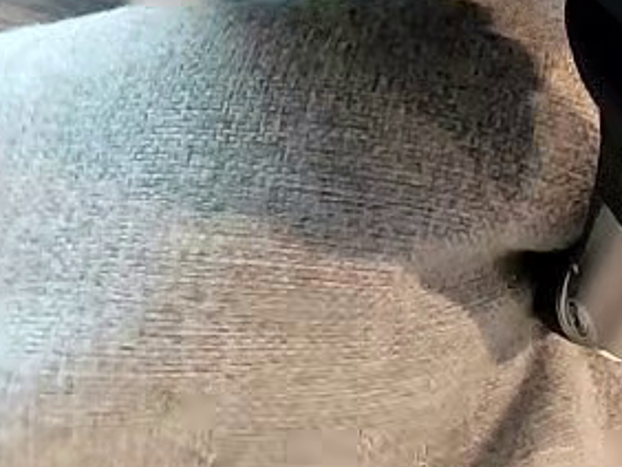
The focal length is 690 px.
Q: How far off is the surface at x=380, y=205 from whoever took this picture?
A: ~0.074m
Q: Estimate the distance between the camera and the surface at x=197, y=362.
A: ~0.076m
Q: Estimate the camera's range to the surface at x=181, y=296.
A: ~0.075m
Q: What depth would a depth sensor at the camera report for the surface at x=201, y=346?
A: ~0.076m
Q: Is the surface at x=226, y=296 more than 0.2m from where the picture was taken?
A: No
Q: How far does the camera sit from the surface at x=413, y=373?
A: ~0.080m
